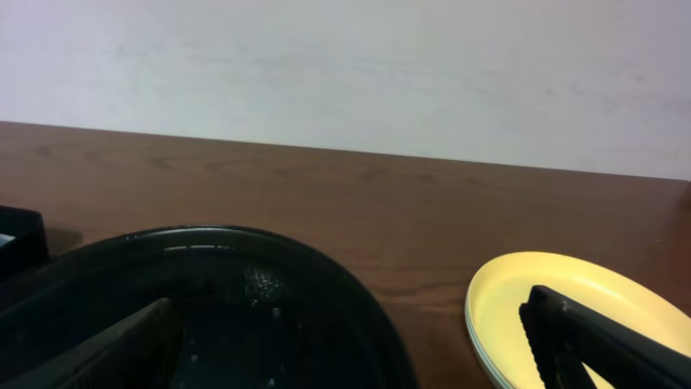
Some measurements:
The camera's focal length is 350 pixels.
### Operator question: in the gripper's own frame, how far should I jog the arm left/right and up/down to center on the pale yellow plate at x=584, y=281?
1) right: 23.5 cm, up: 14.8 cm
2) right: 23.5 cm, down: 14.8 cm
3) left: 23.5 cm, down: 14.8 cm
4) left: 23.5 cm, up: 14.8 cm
2)

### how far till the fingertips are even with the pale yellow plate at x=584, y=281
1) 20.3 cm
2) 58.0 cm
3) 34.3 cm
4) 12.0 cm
1)

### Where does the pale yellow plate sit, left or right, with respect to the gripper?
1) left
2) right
2)

